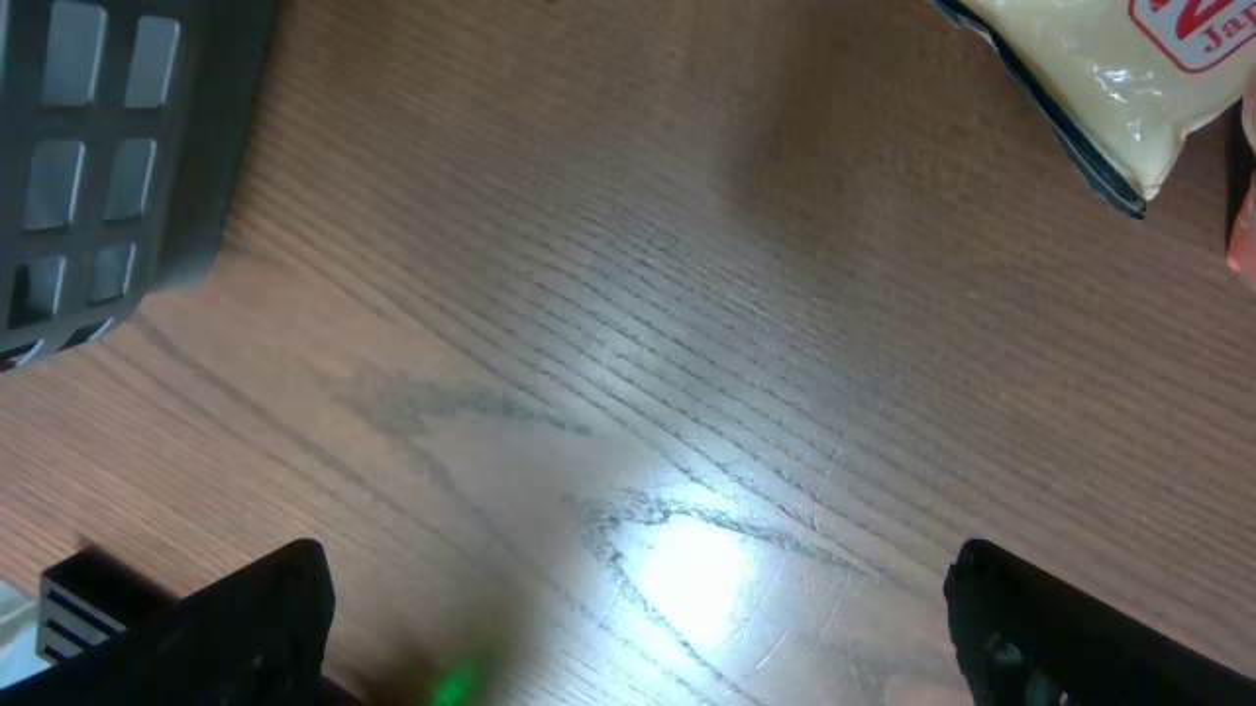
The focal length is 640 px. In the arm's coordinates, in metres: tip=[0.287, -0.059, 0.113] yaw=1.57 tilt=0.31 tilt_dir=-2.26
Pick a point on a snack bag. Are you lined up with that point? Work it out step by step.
Snack bag: pixel (1131, 67)
Going straight down, the gripper lands at: (718, 363)
Error right in the picture ≈ 0.087 m
Error up in the picture ≈ 0.082 m
Picture right, in the arm's axes = (cos(yaw), sin(yaw)) = (cos(1.57), sin(1.57)) = (0.001, 1.000)
Picture up, in the arm's axes = (-sin(yaw), cos(yaw)) = (-1.000, 0.001)
Move = error right * picture right + error up * picture up = 0.087 * (0.001, 1.000) + 0.082 * (-1.000, 0.001) = (-0.082, 0.087) m
New position = tip + move = (0.287, -0.059) + (-0.082, 0.087) = (0.205, 0.028) m
Distance to move = sqrt((-0.082)^2 + 0.087^2) = 0.120 m
Lined up (within 0.02 m)? 0.120 >= 0.02, so no
